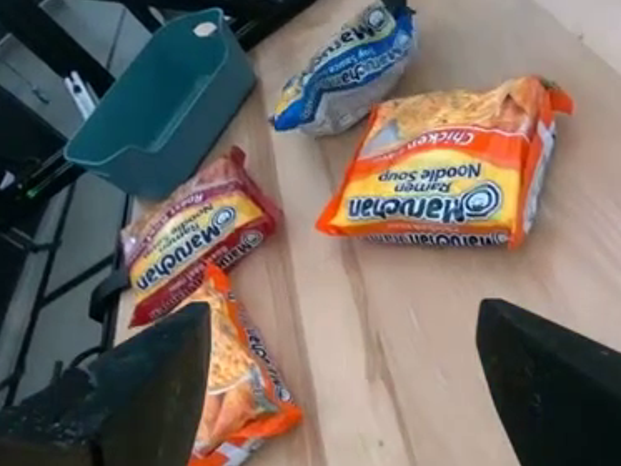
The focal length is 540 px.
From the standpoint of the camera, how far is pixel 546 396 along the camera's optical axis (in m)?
0.083

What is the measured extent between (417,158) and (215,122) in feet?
0.897

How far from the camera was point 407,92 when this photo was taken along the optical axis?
0.419 metres

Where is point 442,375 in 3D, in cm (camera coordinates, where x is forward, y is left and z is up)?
(27.1, -6.5, -7.1)

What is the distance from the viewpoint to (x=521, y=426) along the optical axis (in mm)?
91

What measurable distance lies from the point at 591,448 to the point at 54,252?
3.139 metres

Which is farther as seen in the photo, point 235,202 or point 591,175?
point 235,202

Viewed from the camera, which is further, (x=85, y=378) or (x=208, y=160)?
(x=208, y=160)

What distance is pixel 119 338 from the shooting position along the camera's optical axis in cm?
45.2

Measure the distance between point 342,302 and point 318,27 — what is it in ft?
1.143

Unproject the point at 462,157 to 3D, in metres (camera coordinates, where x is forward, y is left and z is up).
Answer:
(0.300, -0.083, 0.042)

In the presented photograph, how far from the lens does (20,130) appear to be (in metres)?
2.941

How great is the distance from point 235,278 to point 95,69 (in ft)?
1.251

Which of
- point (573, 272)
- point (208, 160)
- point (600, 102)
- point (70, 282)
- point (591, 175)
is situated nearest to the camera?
point (573, 272)

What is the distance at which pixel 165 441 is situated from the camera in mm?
78

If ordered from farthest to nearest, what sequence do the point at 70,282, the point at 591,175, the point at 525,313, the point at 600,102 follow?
1. the point at 70,282
2. the point at 600,102
3. the point at 591,175
4. the point at 525,313

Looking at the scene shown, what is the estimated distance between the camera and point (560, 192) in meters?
0.293

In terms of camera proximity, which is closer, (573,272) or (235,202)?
(573,272)

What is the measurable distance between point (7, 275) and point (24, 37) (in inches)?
101.71

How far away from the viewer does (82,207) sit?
9.885ft

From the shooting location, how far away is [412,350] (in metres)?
0.288

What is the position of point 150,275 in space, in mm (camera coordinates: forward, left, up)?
(406, 122, -32)

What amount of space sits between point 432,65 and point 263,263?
0.655 feet
